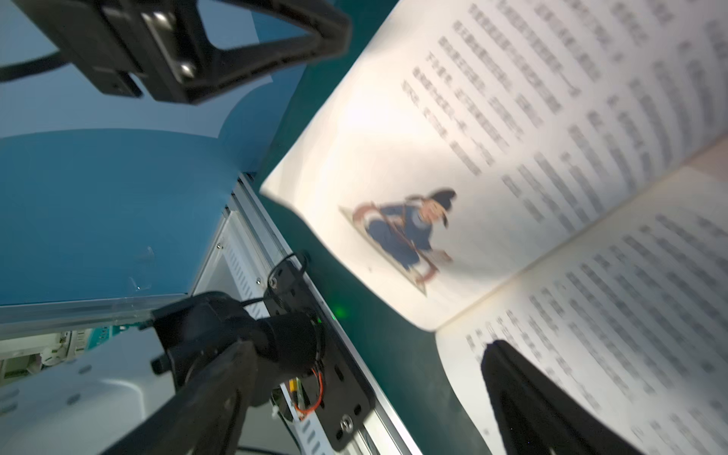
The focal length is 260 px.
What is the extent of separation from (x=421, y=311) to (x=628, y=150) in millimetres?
165

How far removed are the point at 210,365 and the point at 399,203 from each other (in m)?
0.147

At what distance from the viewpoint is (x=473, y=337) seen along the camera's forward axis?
19.7cm

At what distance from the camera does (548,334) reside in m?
0.168

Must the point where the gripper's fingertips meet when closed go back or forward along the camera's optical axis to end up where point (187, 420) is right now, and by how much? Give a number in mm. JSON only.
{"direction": "back", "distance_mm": 34}

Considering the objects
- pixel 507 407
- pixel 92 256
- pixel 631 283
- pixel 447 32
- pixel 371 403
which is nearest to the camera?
pixel 507 407

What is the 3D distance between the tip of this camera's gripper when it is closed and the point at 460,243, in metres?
0.123

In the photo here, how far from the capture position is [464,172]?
0.520 feet

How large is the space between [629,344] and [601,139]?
0.361 feet

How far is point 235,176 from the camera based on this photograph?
17.99 inches

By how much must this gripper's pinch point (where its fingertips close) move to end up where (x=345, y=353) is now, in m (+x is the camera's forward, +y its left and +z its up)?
(0.168, 0.019, -0.081)

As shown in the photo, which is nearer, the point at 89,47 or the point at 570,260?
the point at 89,47

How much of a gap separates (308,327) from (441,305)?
0.477 ft

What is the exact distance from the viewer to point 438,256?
0.669 feet

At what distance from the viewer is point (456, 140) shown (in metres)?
0.148

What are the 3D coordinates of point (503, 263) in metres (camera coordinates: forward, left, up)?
(0.183, -0.100, -0.031)

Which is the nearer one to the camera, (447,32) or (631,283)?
(447,32)

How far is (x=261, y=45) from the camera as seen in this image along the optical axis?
10.8 cm

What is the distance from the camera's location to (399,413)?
225mm

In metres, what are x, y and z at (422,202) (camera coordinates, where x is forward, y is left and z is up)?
(0.185, -0.043, 0.010)

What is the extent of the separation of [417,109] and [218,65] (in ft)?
0.329

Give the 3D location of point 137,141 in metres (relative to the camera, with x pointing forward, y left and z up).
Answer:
(0.344, 0.306, 0.095)

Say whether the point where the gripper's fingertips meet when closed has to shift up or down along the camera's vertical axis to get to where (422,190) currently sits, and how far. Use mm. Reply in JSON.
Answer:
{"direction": "up", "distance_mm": 68}

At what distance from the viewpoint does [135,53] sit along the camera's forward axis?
0.092 meters

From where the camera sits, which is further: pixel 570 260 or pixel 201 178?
pixel 201 178

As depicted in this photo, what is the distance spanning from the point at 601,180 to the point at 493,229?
0.061 meters

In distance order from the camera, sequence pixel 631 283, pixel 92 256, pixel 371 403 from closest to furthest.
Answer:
pixel 631 283 < pixel 371 403 < pixel 92 256
